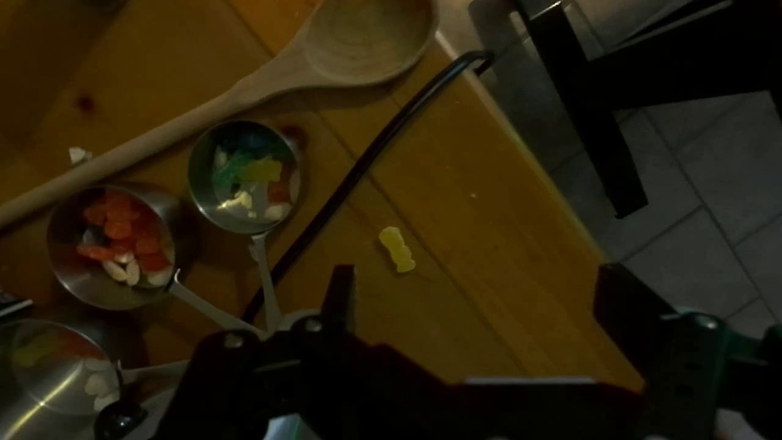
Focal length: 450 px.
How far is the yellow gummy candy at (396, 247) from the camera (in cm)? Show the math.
Physical span ≈ 3.0 cm
Edge pixels: (386, 227), (408, 271)
Apparent span = √((408 − 386)² + (271 − 227)²) = 49 px
Depth = focal length × physical span / apparent span = 450 × 3.0 / 49 = 27.6 cm
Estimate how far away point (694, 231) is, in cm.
110.5
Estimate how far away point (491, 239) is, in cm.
27.1
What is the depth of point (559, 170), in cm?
108.3
